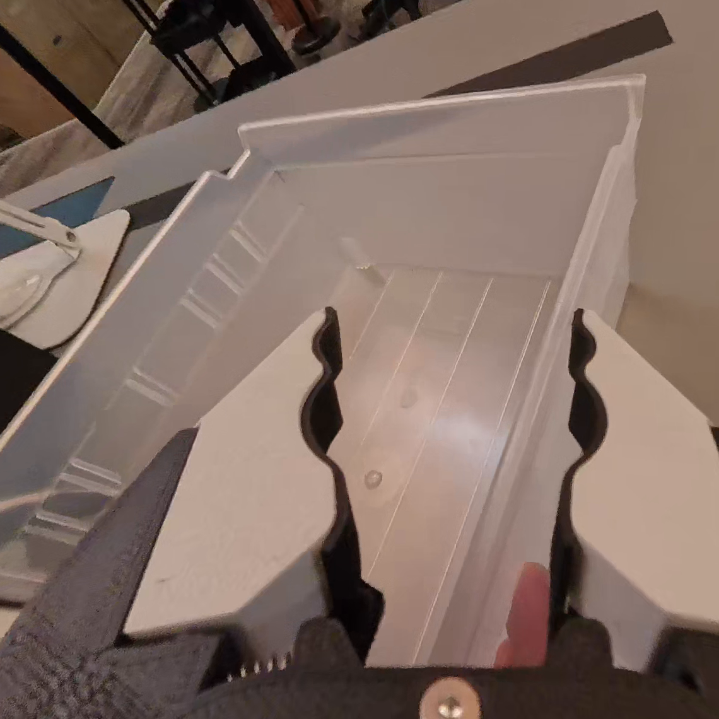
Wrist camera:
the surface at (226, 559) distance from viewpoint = 7.2 centimetres.
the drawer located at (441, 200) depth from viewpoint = 25.6 centimetres.
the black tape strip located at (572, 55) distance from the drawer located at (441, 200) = 20.7 centimetres.
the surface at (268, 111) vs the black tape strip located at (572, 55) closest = The black tape strip located at (572, 55).
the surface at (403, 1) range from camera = 177.7 centimetres.
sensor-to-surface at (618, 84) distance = 16.5 centimetres.
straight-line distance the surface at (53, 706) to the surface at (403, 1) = 215.5 centimetres.
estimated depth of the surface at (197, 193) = 27.2 centimetres.
